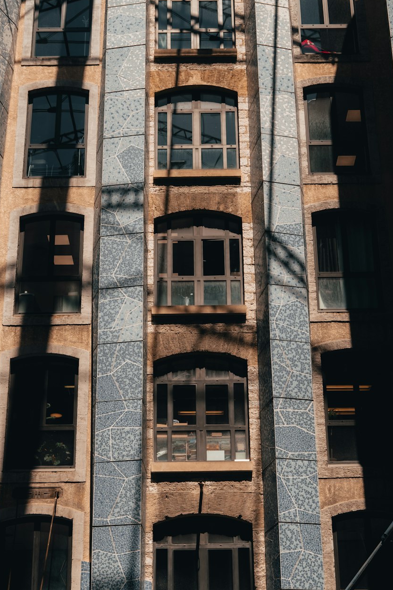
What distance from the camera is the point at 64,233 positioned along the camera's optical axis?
1863 centimetres

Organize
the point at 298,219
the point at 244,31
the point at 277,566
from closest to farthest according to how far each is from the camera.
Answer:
the point at 277,566 → the point at 298,219 → the point at 244,31

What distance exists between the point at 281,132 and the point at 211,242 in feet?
10.2

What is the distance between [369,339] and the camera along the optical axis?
1731 centimetres

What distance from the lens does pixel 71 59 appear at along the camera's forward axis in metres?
20.2

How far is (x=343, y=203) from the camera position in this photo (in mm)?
18518

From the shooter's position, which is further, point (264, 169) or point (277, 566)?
point (264, 169)

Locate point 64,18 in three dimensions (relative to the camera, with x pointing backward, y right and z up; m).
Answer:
(-21.13, -3.66, 7.69)

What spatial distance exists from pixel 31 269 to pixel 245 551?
8139 millimetres

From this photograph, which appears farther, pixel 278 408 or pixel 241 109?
pixel 241 109

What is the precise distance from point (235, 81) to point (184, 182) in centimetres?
332

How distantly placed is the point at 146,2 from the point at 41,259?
7280 mm

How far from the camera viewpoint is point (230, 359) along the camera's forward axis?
17.3m

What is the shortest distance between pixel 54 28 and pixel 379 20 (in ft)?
29.2

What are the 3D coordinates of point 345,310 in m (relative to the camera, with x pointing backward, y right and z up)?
(-17.66, 3.48, -0.37)

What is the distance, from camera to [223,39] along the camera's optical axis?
20745mm

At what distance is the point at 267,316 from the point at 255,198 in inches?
127

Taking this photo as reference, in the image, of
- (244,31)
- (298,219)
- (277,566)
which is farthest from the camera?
(244,31)

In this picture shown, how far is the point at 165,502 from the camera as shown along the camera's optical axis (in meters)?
15.9

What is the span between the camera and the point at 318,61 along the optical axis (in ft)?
65.9

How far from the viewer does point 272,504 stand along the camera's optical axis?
50.2 ft

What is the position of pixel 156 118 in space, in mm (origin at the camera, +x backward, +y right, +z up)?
(-19684, -1041, 4572)
